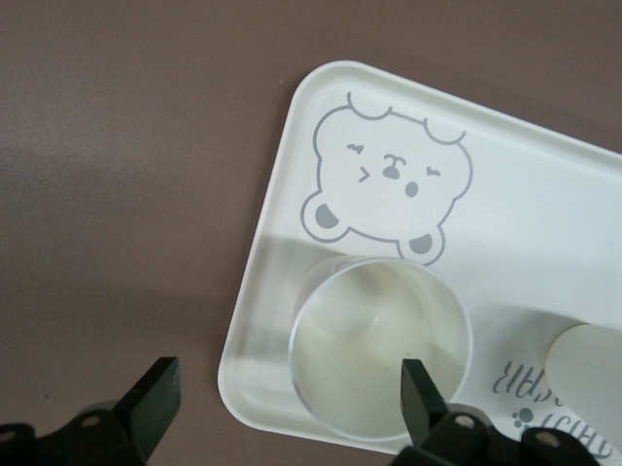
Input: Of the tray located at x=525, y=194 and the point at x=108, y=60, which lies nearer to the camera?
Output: point at x=108, y=60
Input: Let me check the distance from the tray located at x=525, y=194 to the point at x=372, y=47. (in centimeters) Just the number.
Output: 13.4
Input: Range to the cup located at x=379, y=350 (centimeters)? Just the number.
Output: 22.3
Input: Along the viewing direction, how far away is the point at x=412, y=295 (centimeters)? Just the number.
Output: 22.2
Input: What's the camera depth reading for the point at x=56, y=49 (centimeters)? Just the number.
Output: 20.3
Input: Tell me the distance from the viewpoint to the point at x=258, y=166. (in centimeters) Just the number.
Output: 22.1
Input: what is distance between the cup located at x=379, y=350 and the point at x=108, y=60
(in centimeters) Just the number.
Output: 22.6
